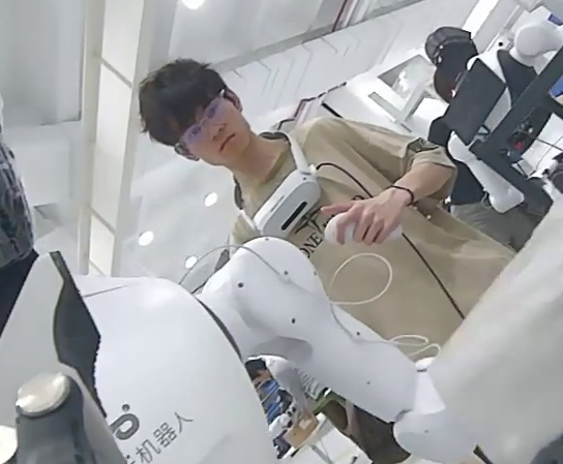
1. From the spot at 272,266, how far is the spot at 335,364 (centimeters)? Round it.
13
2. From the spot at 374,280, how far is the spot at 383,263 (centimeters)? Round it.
3
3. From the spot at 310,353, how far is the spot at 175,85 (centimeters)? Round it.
69
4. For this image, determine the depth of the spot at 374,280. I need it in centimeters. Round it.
83
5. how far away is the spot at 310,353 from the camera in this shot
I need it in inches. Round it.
22
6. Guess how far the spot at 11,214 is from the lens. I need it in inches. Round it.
17
